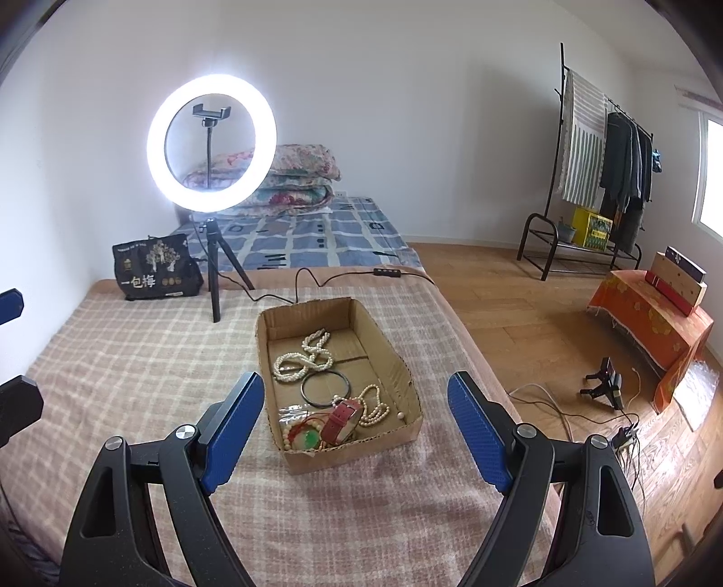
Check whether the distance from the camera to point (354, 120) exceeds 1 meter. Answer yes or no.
Yes
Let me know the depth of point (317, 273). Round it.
The depth is 0.7 meters.
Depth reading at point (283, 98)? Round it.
1.3 meters from the camera.
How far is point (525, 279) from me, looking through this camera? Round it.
About 1.5 meters from the camera.
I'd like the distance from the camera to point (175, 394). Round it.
Somewhere near 0.3 meters.
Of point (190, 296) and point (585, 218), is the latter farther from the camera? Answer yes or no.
Yes
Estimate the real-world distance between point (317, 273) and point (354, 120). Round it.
I get 1.2 meters.
